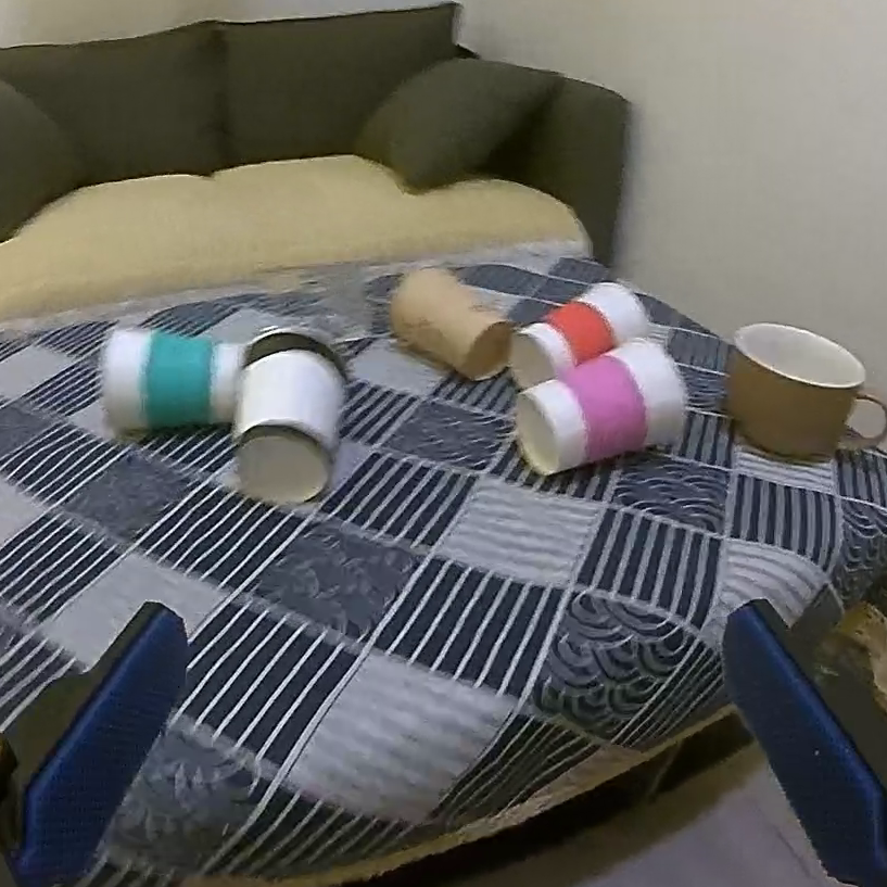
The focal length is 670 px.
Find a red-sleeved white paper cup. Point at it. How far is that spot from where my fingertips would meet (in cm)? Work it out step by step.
Where the fingertips would meet: pixel (458, 598), depth ≈ 13.1 cm
Red-sleeved white paper cup: pixel (592, 326), depth ≈ 48.3 cm
Forward = object depth - fingertip depth = 48.3 - 13.1 = 35.2 cm
Right of the fingertips ≈ 9.7 cm
Down from the fingertips ≈ -10.6 cm
Distance = sqrt(forward^2 + right^2 + down^2) = sqrt(35.2^2 + 9.7^2 + (-10.6)^2) = 38.0 cm
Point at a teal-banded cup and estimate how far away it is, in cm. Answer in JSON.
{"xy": [157, 379], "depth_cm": 40.5}
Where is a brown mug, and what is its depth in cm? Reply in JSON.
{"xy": [796, 389], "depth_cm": 40.6}
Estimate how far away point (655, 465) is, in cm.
43.3
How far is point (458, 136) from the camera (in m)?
1.088
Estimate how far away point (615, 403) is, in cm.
40.0
